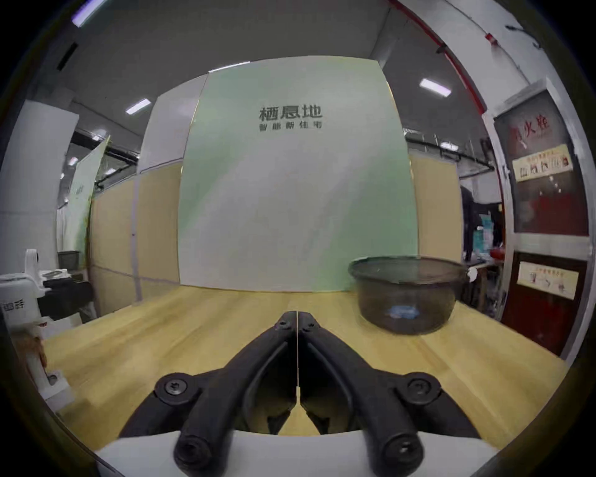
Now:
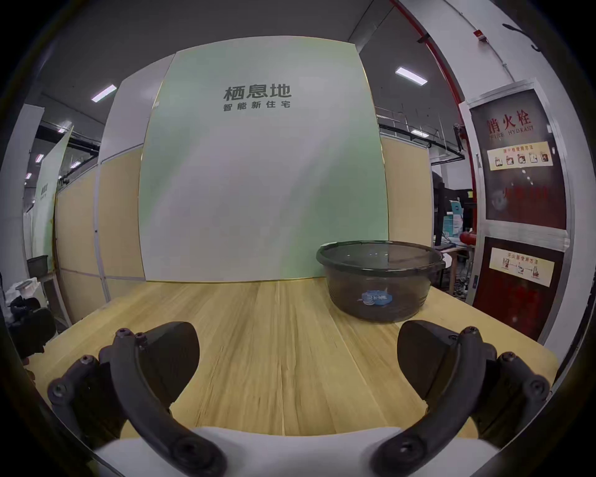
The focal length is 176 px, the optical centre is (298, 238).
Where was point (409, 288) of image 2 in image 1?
[435, 302]
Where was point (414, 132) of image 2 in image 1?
[443, 145]
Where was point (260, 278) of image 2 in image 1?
[293, 289]
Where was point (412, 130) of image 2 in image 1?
[441, 144]
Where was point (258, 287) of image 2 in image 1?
[289, 298]
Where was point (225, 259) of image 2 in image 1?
[260, 270]
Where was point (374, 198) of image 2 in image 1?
[404, 214]
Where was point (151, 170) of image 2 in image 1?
[191, 184]
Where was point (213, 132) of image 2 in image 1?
[250, 150]
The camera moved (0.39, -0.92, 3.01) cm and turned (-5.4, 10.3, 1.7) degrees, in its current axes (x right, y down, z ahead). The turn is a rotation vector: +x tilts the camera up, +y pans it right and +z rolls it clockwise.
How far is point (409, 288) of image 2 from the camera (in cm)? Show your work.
In image 1: (435, 302)
Lens distortion: too large to triangulate
Depth ≈ 32.2 cm
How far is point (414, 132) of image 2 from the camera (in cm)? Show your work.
In image 1: (443, 145)
Lens distortion: too large to triangulate
Depth ≈ 442.0 cm
